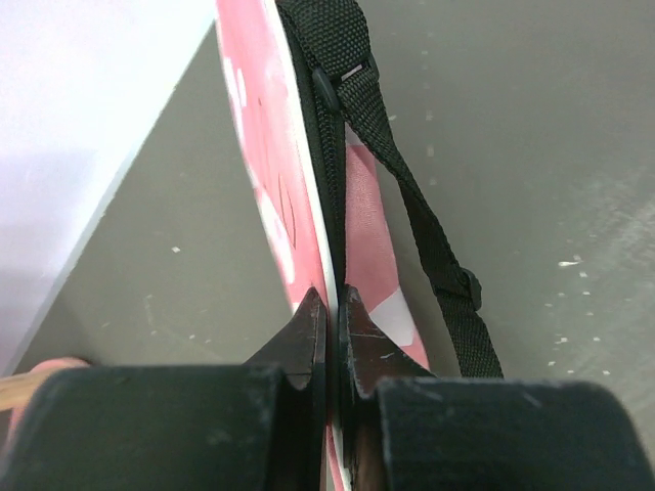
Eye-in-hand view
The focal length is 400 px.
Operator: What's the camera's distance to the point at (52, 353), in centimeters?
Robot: 49.1
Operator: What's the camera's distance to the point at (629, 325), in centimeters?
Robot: 23.9
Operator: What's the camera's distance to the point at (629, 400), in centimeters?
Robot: 23.7
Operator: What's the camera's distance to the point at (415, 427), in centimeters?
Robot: 3.1
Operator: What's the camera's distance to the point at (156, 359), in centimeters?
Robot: 41.3
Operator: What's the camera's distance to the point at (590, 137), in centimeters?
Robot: 25.2
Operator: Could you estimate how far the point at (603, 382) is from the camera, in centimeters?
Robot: 24.3
